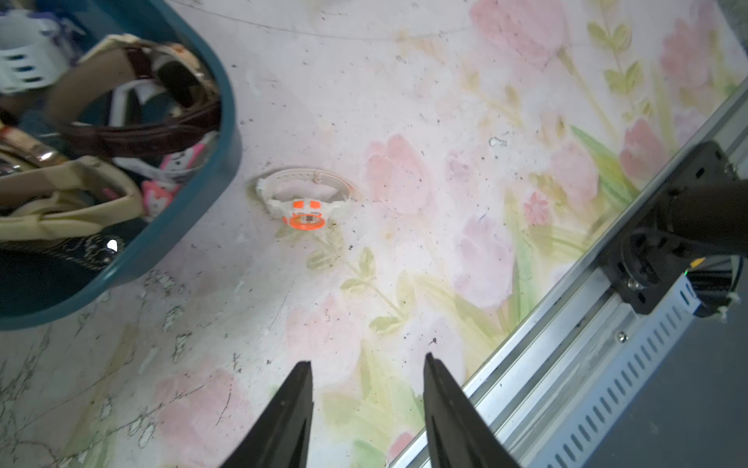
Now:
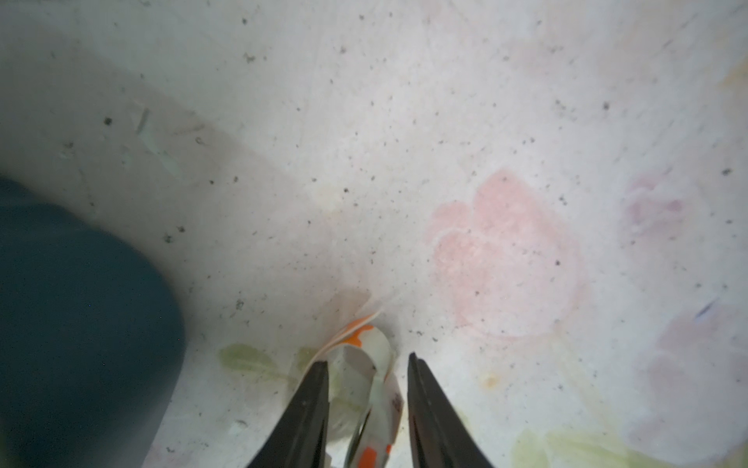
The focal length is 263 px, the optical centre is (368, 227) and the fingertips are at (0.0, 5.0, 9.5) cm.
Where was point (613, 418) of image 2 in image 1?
[446, 270]
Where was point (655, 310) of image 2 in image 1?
[461, 213]
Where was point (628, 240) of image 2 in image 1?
[449, 177]
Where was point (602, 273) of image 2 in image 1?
[439, 190]
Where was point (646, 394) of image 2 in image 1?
[461, 259]
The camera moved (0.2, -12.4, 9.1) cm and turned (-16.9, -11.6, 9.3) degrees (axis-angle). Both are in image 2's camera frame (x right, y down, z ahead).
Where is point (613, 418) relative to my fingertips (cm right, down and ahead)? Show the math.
Match in image 1: (446, 270)
Lens distortion: small
Corrected for the turn = (446, 270) rotated by (16.9, 11.6, -9.3) degrees = (509, 173)
Parallax in y = 173 - 418 = -245 px
Pixels from centre = 173 - 227 = -54 px
Depth = (focal length * move down - pixels from centre * move ahead) / parallax = (263 * (-12.4) - (-54) * 9.1) / (-245) = (-3261.2 - (-491.4)) / (-245) = -2769.8 / (-245) = 11.3 cm
Right of the camera ~ 10.6 cm
Down from the camera ~ 7.7 cm
From the fingertips = (right, down, depth) - fingertips = (10.6, 7.7, 11.3) - (0.0, 5.0, 9.5) = (10.6, 2.7, 1.8) cm
Between the fingers? no
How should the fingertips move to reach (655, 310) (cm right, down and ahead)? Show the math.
Match in image 1: (461, 213)
Lens distortion: small
Corrected for the turn = (461, 213) rotated by (16.9, 11.6, -9.3) degrees = (525, 103)
Parallax in y = 103 - 310 = -207 px
Pixels from centre = 103 - 227 = -124 px
Depth = (focal length * move down - pixels from centre * move ahead) / parallax = (263 * (-12.4) - (-124) * 9.1) / (-207) = (-3261.2 - (-1128.4)) / (-207) = -2132.8 / (-207) = 10.3 cm
Right of the camera ~ 11.3 cm
Down from the camera ~ 3.0 cm
From the fingertips = (right, down, depth) - fingertips = (11.3, 3.0, 10.3) - (0.0, 5.0, 9.5) = (11.3, -2.0, 0.8) cm
Between the fingers? no
